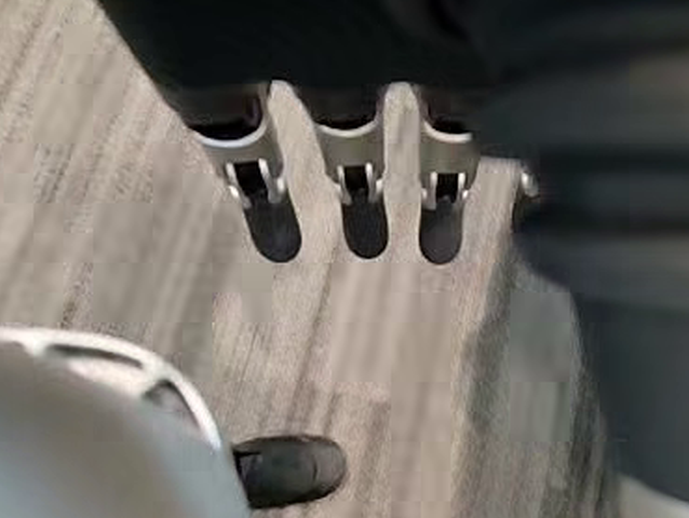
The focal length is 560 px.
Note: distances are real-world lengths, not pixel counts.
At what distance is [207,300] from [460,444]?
0.986 feet

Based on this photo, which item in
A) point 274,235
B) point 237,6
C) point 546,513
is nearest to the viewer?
point 237,6

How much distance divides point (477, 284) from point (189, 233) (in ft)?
1.025

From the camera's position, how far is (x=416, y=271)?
61.6 centimetres

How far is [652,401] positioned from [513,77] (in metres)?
0.039

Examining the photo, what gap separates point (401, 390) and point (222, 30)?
530 mm

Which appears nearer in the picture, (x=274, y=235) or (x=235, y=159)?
(x=235, y=159)

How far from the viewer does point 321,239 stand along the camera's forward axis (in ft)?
2.028

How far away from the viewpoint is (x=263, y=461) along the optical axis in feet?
1.572

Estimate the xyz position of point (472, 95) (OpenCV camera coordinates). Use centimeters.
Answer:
(1.9, -2.4, 8.3)

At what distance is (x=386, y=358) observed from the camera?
58.7 cm

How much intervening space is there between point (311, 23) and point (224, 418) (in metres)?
0.530

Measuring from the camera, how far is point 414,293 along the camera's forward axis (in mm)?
609

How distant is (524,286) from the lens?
24.36 inches

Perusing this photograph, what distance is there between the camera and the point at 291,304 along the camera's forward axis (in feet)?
1.955

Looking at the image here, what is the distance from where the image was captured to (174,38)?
0.086 meters

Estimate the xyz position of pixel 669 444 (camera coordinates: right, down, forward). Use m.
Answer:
(0.037, 0.021, 0.059)

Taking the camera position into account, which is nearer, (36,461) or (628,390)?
(628,390)

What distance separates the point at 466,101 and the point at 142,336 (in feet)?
1.773

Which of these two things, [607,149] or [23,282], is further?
[23,282]

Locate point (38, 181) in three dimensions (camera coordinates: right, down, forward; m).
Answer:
(-0.304, -0.075, 0.614)

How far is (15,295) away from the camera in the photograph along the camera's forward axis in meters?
0.579

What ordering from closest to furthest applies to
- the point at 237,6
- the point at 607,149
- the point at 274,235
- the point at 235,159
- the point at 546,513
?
the point at 607,149
the point at 237,6
the point at 235,159
the point at 274,235
the point at 546,513
